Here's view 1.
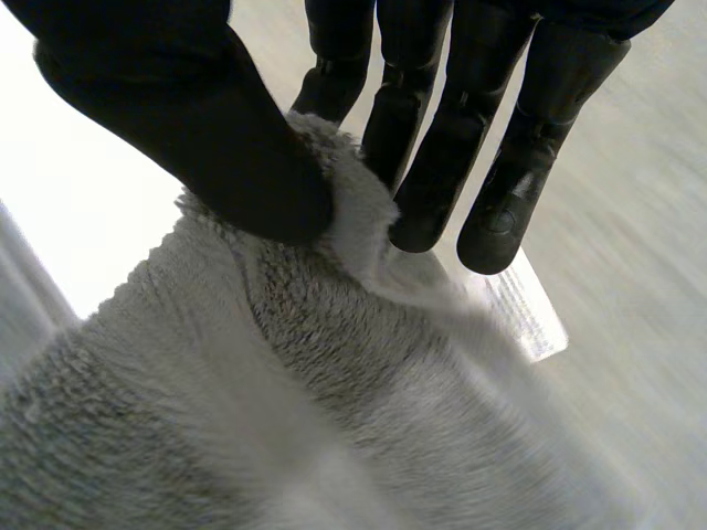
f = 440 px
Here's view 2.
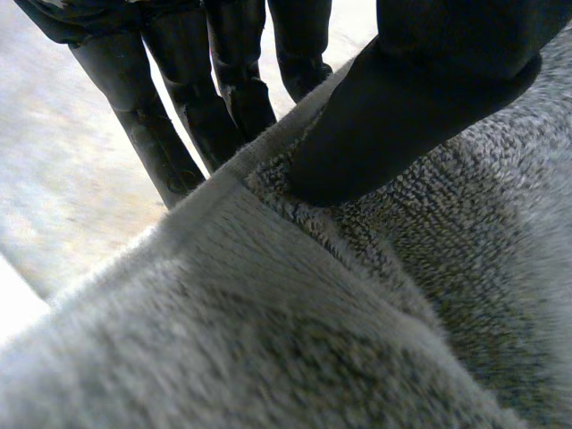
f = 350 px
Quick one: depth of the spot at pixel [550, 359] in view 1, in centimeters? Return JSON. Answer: {"estimate_cm": 51.7}
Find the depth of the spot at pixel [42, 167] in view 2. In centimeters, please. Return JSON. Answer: {"estimate_cm": 73.9}
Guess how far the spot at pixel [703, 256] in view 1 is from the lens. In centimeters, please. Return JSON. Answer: {"estimate_cm": 45.2}
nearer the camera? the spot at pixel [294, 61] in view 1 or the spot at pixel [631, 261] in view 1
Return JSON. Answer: {"estimate": "spot at pixel [631, 261] in view 1"}
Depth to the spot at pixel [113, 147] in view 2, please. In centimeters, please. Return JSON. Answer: {"estimate_cm": 74.8}
